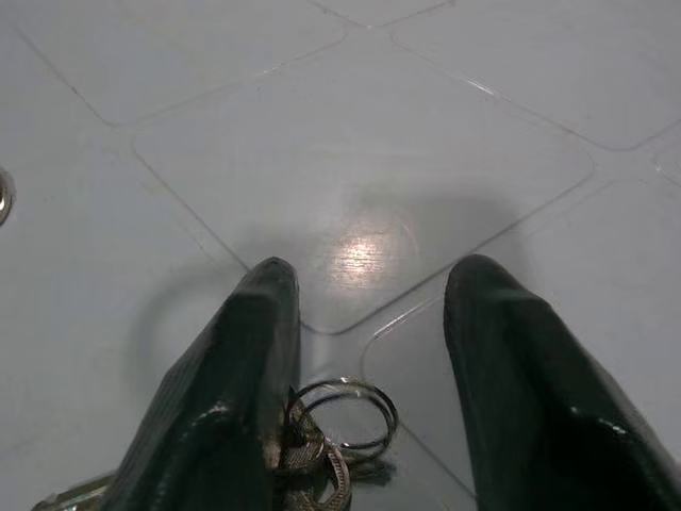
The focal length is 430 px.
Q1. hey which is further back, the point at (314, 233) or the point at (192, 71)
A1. the point at (192, 71)

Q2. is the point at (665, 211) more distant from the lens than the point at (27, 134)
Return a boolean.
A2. false

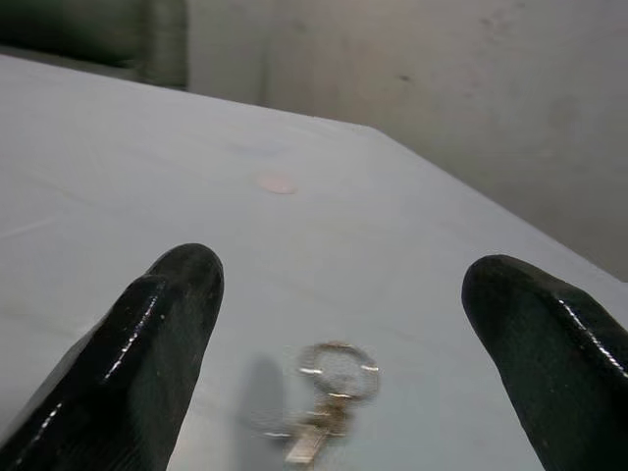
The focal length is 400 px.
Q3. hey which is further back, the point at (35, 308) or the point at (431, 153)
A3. the point at (431, 153)

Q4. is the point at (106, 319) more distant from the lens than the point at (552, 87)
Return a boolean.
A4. false

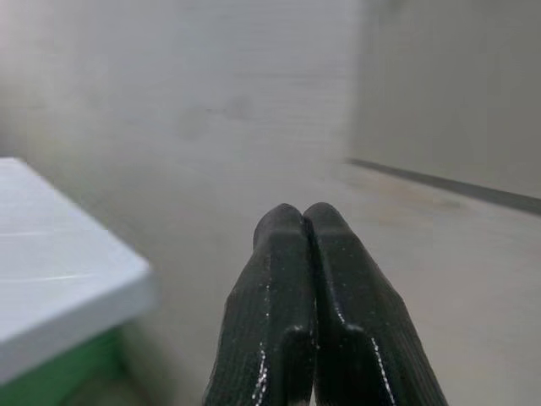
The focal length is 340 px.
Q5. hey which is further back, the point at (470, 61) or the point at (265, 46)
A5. the point at (265, 46)

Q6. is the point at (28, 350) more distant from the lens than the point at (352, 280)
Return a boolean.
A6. true

